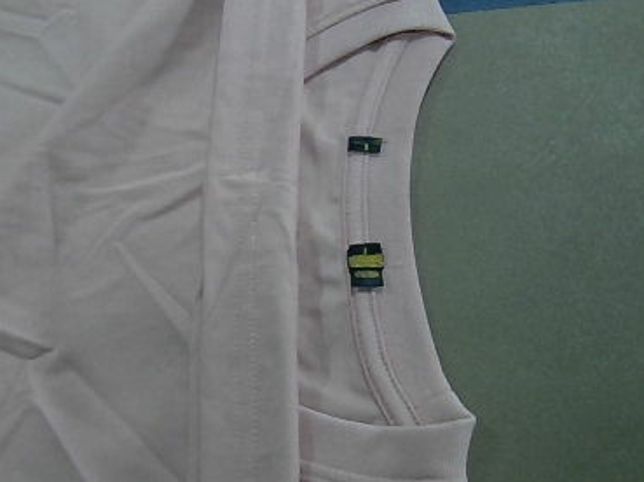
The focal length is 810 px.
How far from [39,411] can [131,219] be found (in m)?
0.078

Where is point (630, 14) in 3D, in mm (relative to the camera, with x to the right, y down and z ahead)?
(117, -85, 320)

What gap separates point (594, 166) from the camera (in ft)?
0.955

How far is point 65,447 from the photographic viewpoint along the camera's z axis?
0.860 feet

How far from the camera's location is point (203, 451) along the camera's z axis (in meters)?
0.254

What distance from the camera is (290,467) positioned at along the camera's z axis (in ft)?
0.804

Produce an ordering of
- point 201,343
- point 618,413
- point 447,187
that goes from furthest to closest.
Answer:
point 447,187 → point 201,343 → point 618,413

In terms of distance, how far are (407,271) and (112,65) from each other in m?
0.152

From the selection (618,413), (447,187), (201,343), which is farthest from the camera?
(447,187)

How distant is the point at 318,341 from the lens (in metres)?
0.272

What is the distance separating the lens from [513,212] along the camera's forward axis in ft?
0.940

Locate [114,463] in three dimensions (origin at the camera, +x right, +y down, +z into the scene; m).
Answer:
(-0.068, 0.073, 0.258)

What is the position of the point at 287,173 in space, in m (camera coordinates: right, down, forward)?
(-0.013, -0.024, 0.297)

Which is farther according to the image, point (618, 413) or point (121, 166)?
point (121, 166)

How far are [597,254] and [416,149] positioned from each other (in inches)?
2.93

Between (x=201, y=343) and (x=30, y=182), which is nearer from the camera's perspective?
(x=201, y=343)

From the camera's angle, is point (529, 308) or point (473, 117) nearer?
point (529, 308)

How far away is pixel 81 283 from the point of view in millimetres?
291

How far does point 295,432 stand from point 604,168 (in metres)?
0.142

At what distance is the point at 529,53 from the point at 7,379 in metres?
0.227

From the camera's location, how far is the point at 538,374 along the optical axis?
25.8cm

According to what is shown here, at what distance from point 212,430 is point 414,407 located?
6.5 centimetres

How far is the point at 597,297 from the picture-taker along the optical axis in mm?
268
